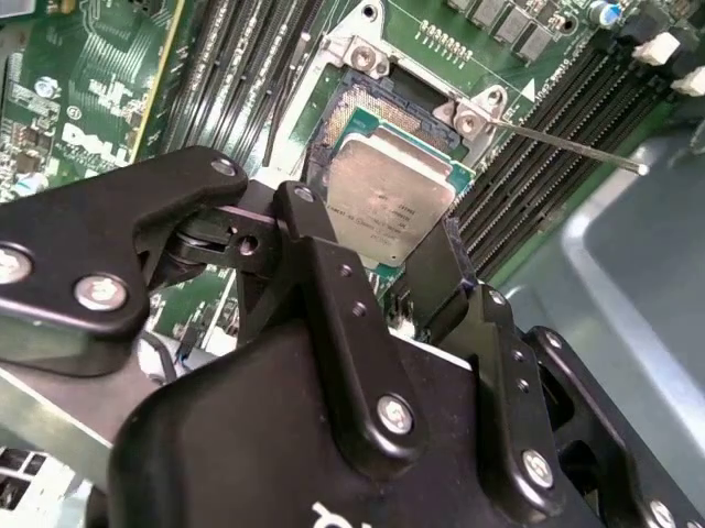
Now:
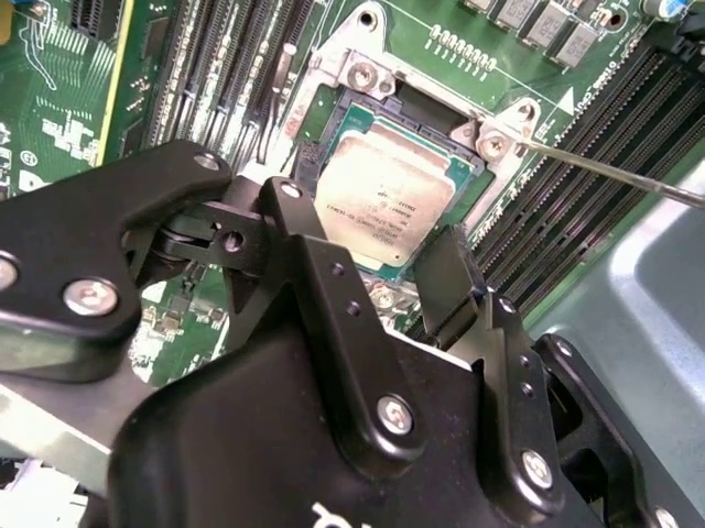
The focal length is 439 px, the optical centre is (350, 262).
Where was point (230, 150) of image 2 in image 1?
[249, 114]
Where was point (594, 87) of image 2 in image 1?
[551, 79]
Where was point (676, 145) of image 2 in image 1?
[617, 132]
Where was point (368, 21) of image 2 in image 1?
[370, 13]
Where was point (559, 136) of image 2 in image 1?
[522, 119]
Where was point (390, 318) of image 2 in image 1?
hidden
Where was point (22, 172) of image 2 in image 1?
[67, 124]
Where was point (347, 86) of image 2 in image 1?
[350, 65]
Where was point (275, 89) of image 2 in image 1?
[291, 67]
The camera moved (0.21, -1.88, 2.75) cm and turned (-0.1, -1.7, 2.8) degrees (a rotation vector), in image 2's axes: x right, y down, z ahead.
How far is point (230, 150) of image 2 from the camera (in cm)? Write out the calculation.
Same point in image 1: (249, 114)
Lens distortion: small
Without the rotation = (249, 114) rotated by (0.1, 1.7, -2.8) degrees = (256, 119)
Disparity in y = 119 - 150 = -31 px
Pixels from centre = 119 - 262 = -143 px
Depth = (focal length * move down - pixels from centre * move ahead) / disparity = (439 * (-1.88) - (-143) * 2.75) / (-31) = (-825.32 - (-393.25)) / (-31) = -432.07 / (-31) = 13.9 cm
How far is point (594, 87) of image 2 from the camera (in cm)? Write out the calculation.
Same point in image 1: (551, 79)
Lens distortion: small
Without the rotation = (551, 79) rotated by (0.1, 1.7, -2.8) degrees = (558, 65)
Disparity in x = 558 - 594 = -36 px
Pixels from centre = 558 - 350 = 208 px
Depth = (focal length * move right - pixels from centre * move ahead) / disparity = (439 * 0.21 - 208 * 2.75) / (-36) = (92.19 - 572) / (-36) = -479.81 / (-36) = 13.3 cm
